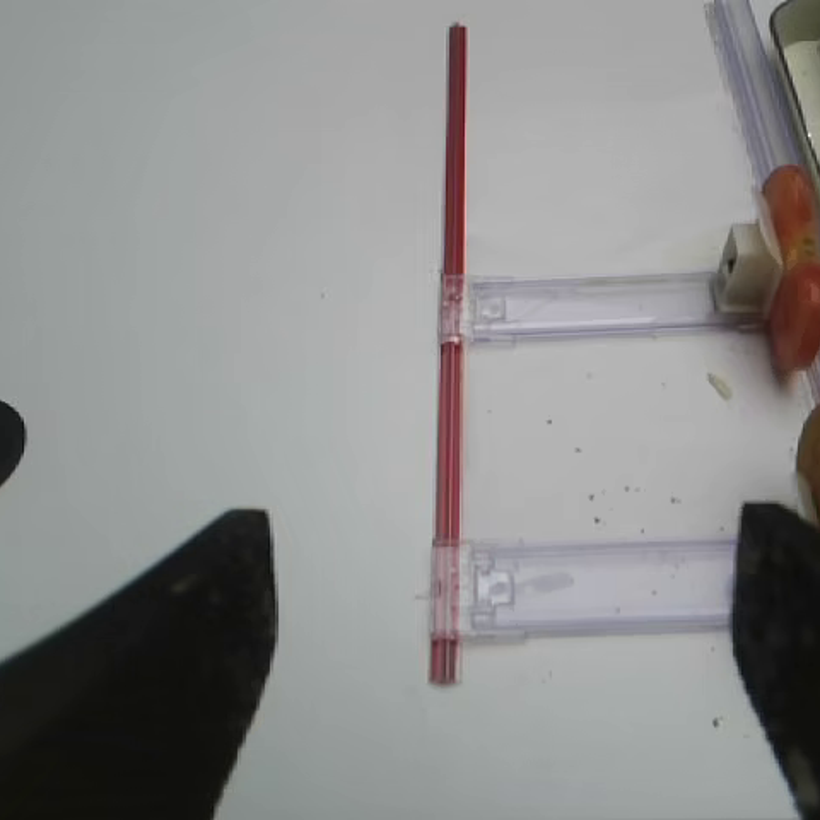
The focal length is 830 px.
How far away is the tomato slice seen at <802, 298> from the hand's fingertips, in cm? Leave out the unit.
25.7
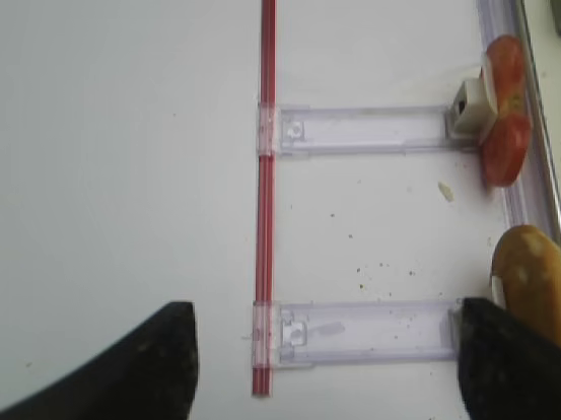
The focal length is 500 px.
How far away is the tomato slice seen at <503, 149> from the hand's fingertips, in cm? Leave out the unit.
21.6
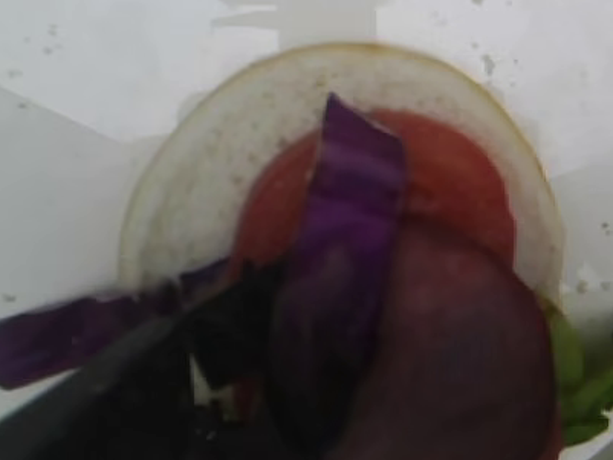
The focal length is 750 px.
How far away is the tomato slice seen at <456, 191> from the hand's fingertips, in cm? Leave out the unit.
4.0
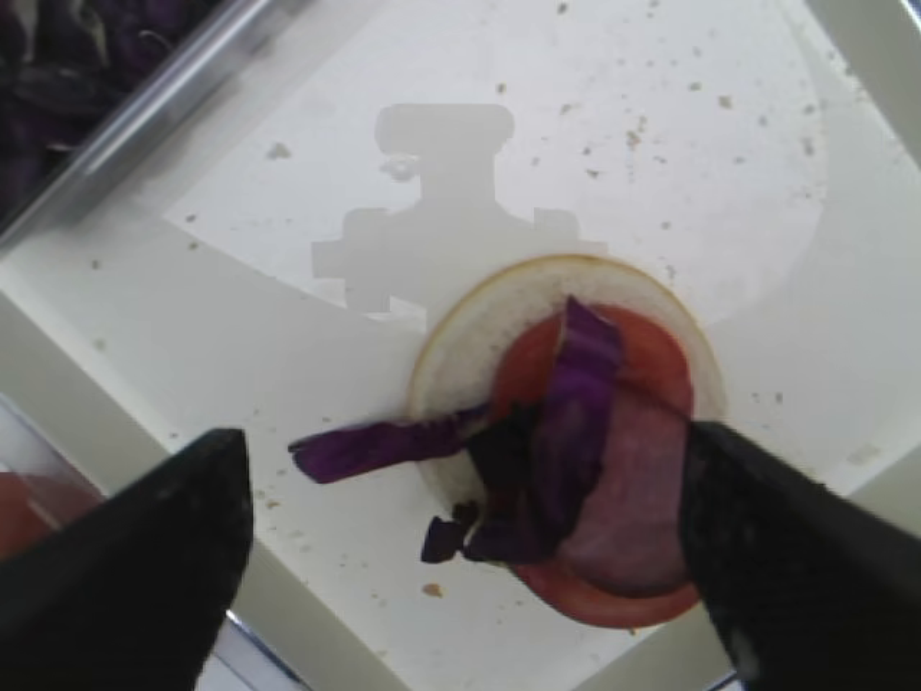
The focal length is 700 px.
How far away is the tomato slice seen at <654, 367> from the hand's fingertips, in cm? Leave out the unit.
9.4
